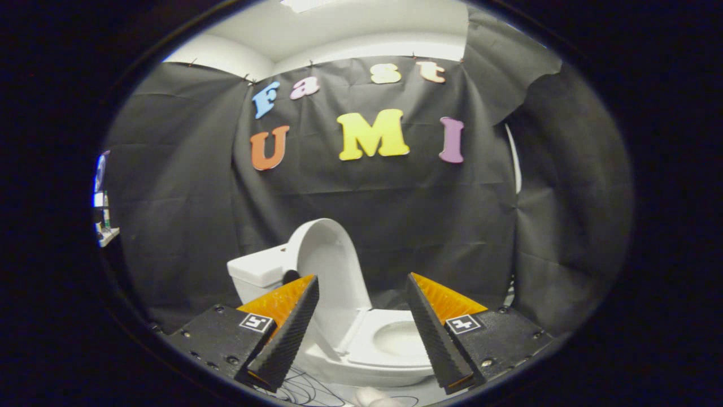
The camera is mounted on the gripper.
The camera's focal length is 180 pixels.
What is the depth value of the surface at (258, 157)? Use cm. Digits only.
108.3
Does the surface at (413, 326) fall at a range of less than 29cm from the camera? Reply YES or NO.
NO
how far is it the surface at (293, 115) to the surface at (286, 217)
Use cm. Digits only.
81.2
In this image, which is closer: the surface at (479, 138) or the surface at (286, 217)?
surface at (479, 138)
